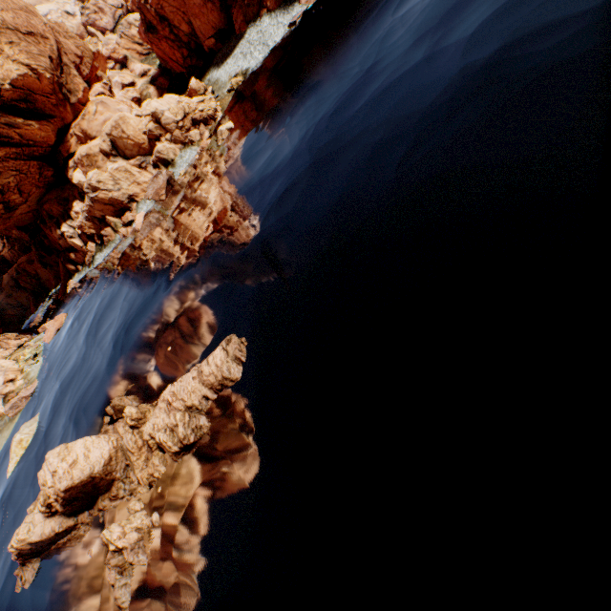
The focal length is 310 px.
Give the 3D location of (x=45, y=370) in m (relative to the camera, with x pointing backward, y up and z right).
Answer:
(-34.50, -7.39, -29.38)

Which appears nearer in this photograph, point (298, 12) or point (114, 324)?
point (114, 324)

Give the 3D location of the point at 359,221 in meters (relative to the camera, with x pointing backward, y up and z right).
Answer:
(-11.72, 3.24, 2.07)

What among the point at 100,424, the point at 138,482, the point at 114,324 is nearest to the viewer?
the point at 138,482

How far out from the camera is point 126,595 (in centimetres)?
1031

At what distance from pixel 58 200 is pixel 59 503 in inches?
1991

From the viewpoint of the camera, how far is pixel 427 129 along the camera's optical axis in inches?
459

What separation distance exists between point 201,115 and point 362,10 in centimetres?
2166

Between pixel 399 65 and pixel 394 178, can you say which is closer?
pixel 394 178

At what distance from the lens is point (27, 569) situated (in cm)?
1523

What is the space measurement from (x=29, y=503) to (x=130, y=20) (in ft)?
320

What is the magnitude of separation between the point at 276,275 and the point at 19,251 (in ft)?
276

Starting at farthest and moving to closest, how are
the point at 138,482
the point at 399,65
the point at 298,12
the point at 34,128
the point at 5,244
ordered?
1. the point at 5,244
2. the point at 34,128
3. the point at 298,12
4. the point at 399,65
5. the point at 138,482

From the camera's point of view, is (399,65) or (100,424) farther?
(100,424)

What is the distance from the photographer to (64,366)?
30.2 meters

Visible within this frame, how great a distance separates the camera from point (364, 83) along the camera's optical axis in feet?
55.4

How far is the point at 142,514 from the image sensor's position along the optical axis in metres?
11.8

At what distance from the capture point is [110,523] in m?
13.0

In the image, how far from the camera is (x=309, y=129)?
61.1ft

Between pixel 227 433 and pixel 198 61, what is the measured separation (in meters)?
67.3

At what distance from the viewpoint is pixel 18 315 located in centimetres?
7075

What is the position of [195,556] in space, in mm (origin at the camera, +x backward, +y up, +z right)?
(-9375, -7690, -3384)

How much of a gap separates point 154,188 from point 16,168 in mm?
24472
